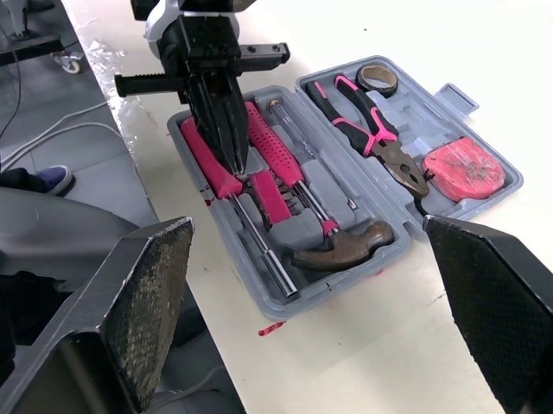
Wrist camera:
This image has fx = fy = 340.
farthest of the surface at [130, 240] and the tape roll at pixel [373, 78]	the tape roll at pixel [373, 78]
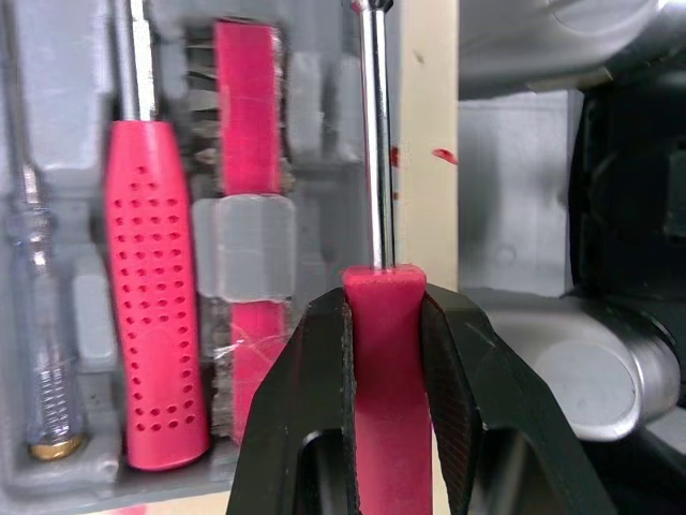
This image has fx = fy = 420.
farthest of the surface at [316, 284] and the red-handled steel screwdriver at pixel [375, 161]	the surface at [316, 284]
